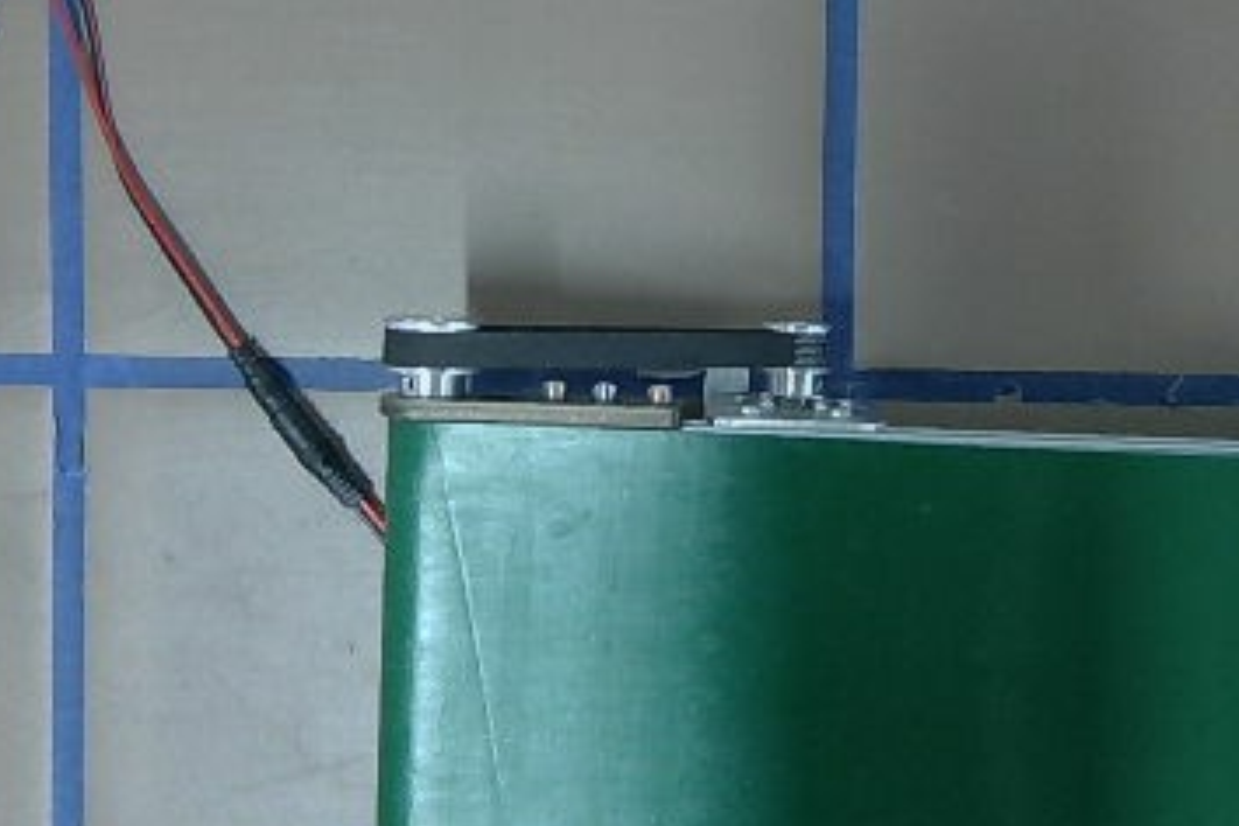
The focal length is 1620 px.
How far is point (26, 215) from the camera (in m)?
0.50
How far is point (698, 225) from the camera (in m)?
0.50
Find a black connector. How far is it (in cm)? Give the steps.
Position in the image: (320, 449)
Edges: (239, 347), (366, 506)
Apparent size = sqrt((366 - 239)**2 + (506 - 347)**2) = 203 px
Real size ~ 6.3 cm
Distance = focal length * real size / apparent size = 1620 * 6.3 / 203 = 50.3 cm
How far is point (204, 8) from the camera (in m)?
0.50
